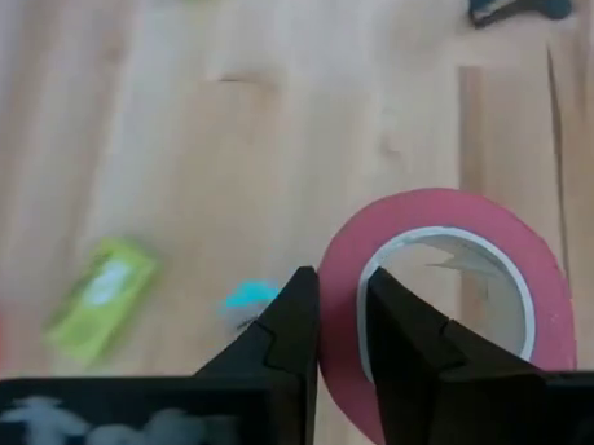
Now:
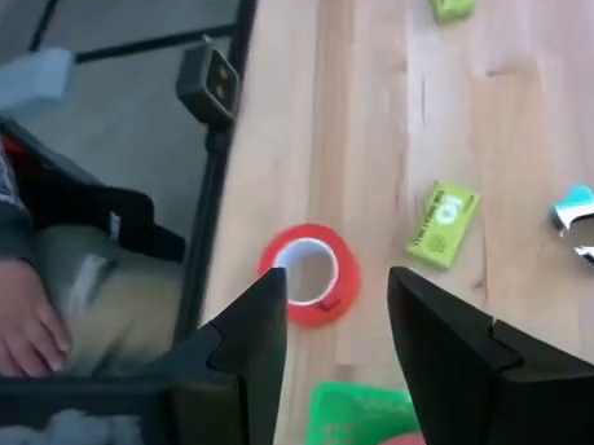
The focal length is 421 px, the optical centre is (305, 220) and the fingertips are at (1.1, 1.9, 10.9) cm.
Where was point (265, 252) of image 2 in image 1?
out of view
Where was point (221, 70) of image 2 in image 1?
out of view
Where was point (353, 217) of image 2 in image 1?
[6, 270]
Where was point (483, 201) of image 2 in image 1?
[163, 271]
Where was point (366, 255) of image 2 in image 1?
[7, 328]
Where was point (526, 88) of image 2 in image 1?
[264, 105]
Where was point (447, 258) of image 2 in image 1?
[89, 354]
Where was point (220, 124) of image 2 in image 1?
out of view
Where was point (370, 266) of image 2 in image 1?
[8, 345]
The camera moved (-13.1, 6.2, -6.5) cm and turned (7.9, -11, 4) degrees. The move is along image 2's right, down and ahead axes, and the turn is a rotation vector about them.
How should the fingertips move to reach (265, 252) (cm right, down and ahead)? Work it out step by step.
Match in image 1: out of view, so can't triangulate
Depth ≈ 26.6 cm
Right of the camera = (x - centre x) × depth / focal length = (265 - 305) × 26.6 / 421 = -2.5 cm
Down from the camera = (y - centre y) × depth / focal length = (252 - 220) × 26.6 / 421 = 2.0 cm
From the fingertips = (right, down, depth) - fingertips = (-2.5, 2.0, 26.6) - (1.1, 1.9, 10.9) = (-3.6, 0.1, 15.7) cm
Between the fingers? no
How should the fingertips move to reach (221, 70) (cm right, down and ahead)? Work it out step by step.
Match in image 1: out of view, so can't triangulate
Depth ≈ 32.1 cm
Right of the camera = (x - centre x) × depth / focal length = (221 - 305) × 32.1 / 421 = -6.4 cm
Down from the camera = (y - centre y) × depth / focal length = (70 - 220) × 32.1 / 421 = -11.4 cm
From the fingertips = (right, down, depth) - fingertips = (-6.4, -11.4, 32.1) - (1.1, 1.9, 10.9) = (-7.5, -13.3, 21.2) cm
Between the fingers? no
